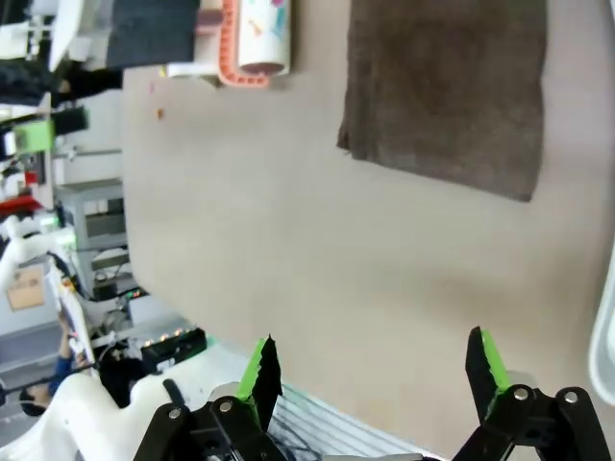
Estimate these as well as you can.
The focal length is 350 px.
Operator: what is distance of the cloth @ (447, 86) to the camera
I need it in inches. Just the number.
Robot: 8.4
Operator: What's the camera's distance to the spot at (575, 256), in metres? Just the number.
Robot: 0.184
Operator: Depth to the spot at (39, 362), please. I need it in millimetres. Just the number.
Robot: 3684
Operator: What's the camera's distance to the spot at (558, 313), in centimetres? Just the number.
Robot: 19.6
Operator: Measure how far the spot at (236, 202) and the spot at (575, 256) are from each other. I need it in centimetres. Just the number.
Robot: 34.4
